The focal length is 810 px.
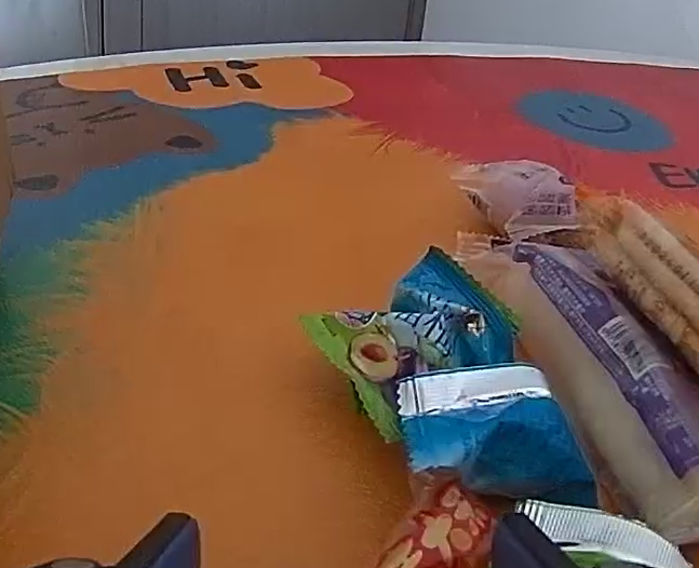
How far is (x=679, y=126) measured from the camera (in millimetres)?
455

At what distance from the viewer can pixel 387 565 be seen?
0.152 meters

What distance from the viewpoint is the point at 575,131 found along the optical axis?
1.396ft

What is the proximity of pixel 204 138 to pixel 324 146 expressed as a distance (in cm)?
5.6

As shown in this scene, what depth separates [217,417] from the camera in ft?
0.716

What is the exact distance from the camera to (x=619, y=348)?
0.210 m

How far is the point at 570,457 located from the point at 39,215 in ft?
0.727

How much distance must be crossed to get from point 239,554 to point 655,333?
0.128m

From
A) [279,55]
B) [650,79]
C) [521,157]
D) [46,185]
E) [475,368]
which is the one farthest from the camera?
[650,79]

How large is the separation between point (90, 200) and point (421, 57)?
268 millimetres

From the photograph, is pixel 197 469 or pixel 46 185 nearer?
pixel 197 469

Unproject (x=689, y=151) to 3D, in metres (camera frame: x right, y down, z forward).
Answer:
(0.191, -0.077, 0.423)

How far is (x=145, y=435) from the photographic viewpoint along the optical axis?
8.24 inches

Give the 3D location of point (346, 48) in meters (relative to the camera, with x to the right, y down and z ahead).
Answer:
(-0.002, -0.154, 0.509)

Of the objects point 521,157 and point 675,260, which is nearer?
point 675,260

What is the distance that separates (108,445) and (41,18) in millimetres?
732

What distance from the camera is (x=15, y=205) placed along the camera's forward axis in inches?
12.08

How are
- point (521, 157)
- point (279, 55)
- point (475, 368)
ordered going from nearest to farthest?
point (475, 368)
point (521, 157)
point (279, 55)

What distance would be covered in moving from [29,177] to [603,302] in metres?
0.239

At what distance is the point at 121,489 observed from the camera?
0.193m

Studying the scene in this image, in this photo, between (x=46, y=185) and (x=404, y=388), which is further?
(x=46, y=185)

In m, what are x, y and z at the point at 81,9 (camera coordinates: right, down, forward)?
(-0.290, -0.303, 0.809)

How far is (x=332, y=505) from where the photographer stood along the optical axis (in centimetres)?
19.6
